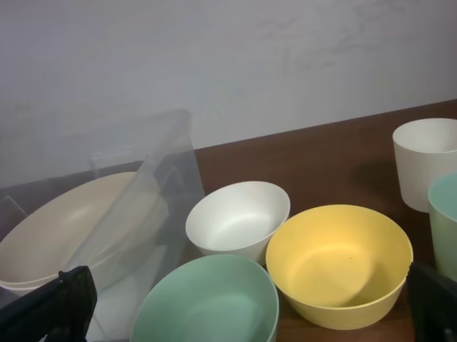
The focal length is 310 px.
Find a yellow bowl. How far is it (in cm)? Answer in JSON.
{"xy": [339, 251], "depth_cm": 31.6}
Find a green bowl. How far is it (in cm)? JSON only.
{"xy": [210, 304], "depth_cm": 29.6}
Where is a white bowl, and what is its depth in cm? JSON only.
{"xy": [236, 218], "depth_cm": 40.2}
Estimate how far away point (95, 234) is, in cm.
22.4
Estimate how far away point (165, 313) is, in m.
0.273
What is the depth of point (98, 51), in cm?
57.3
